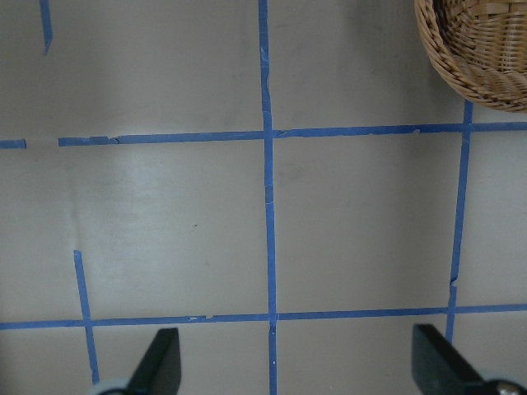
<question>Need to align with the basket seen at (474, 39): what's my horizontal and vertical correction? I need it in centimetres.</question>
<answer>right: 21.7, up: 20.2</answer>
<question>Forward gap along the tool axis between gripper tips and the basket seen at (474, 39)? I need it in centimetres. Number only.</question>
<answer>28.4</answer>
